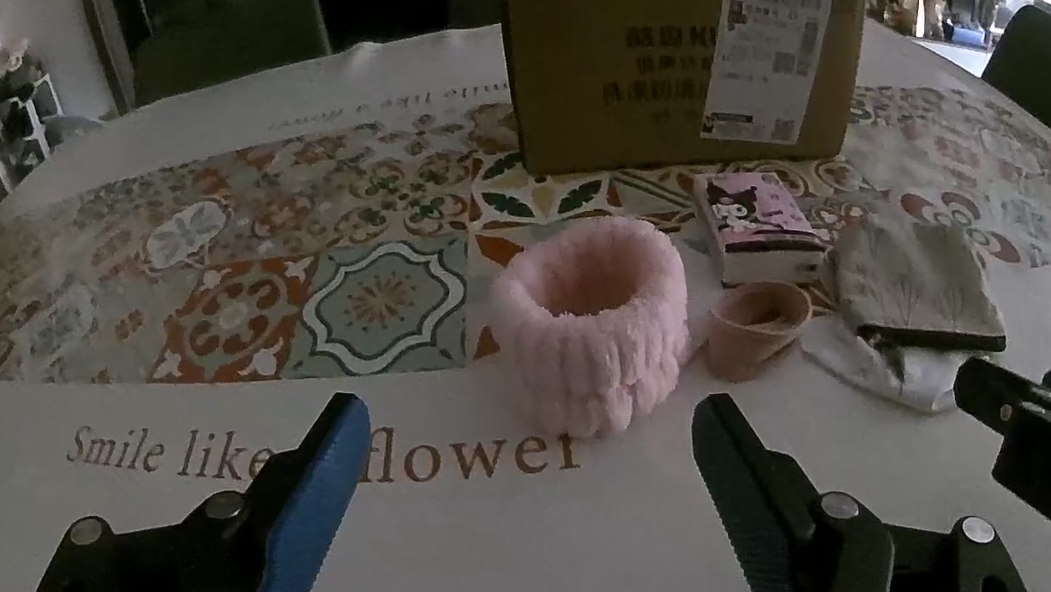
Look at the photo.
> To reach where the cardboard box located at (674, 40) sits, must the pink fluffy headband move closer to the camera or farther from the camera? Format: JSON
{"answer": "farther"}
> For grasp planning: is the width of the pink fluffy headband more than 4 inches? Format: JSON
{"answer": false}
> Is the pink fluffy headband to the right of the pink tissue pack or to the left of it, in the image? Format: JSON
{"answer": "left"}
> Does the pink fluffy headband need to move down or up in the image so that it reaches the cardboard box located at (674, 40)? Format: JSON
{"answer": "up"}
